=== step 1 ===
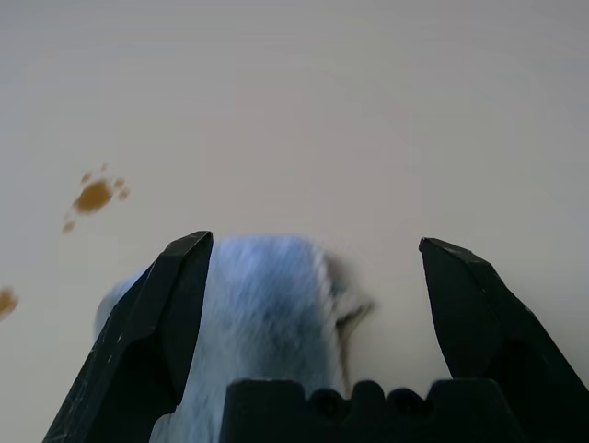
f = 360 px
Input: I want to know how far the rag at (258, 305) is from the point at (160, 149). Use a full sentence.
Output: A straight line from the rag at (258, 305) to the point at (160, 149) would be 18.9 centimeters long.
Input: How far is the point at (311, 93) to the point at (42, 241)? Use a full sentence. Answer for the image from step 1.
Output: The distance of the point at (311, 93) from the point at (42, 241) is about 22.8 centimeters.
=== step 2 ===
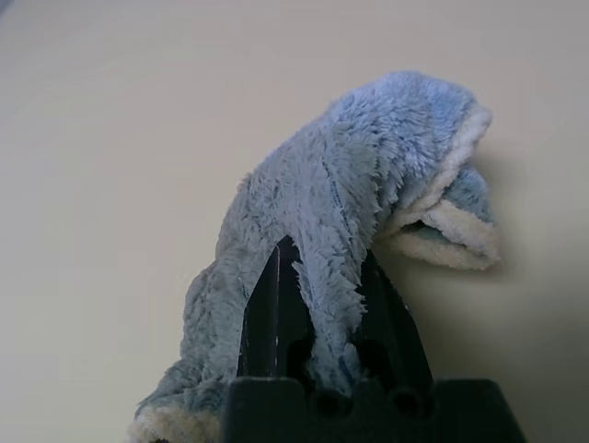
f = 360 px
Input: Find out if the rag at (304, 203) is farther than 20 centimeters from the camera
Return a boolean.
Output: false
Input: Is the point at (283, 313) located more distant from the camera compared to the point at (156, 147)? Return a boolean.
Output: false
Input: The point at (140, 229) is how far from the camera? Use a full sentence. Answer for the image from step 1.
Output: The scene depth at the point at (140, 229) is 24.2 centimeters.
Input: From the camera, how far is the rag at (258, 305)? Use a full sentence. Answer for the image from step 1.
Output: Along the camera's viewing axis, the rag at (258, 305) is 15.4 centimeters out.
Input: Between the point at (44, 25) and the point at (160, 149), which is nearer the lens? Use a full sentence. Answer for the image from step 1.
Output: Of the point at (160, 149) and the point at (44, 25), the camera is closer to the point at (160, 149).
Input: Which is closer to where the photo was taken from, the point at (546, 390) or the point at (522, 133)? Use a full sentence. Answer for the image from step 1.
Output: From the camera's viewpoint, the closer of the point at (546, 390) and the point at (522, 133) is the point at (546, 390).
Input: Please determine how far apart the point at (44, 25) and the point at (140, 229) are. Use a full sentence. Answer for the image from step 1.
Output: The vector from the point at (44, 25) to the point at (140, 229) has a length of 53.9 centimeters.
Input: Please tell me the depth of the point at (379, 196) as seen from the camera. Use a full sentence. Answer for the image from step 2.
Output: Seen from the camera, the point at (379, 196) lies at a depth of 11.3 centimeters.
